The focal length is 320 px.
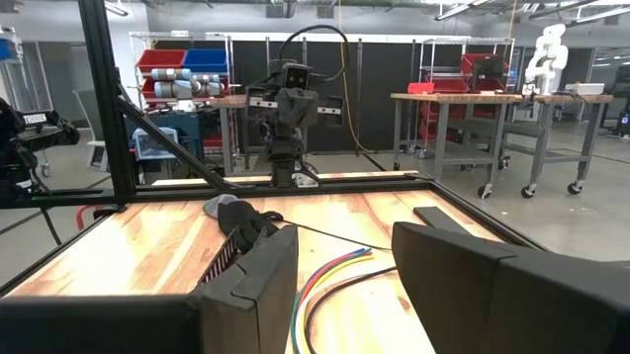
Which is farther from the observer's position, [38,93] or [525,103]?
[38,93]

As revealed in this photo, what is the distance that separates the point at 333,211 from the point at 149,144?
7.237 ft

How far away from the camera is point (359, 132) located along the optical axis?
4702mm

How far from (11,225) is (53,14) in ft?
10.77

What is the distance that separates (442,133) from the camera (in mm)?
3013

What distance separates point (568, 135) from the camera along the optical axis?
14.129 feet

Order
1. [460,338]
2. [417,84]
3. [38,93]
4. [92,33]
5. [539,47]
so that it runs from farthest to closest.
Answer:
[38,93], [417,84], [539,47], [92,33], [460,338]

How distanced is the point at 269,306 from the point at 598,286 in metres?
0.06

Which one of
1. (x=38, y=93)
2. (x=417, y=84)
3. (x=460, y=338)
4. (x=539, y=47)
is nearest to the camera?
(x=460, y=338)

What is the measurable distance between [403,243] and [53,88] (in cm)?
561.0

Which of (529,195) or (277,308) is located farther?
(529,195)

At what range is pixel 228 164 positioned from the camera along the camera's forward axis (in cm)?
273.6

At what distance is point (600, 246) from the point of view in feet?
7.21

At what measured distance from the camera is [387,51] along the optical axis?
4.58 meters

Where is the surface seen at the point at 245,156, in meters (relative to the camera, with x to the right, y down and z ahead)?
(-0.716, -0.209, 3.322)

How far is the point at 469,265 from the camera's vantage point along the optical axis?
67 millimetres

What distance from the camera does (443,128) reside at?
2997 mm

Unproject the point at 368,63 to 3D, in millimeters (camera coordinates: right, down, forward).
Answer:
(764, -1621, 4586)

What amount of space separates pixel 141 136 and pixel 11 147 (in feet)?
5.99

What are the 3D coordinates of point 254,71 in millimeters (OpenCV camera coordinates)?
(-810, -1412, 4304)

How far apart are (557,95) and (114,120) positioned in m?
3.43

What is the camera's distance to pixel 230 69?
4285 mm

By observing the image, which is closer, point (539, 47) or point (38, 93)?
point (539, 47)
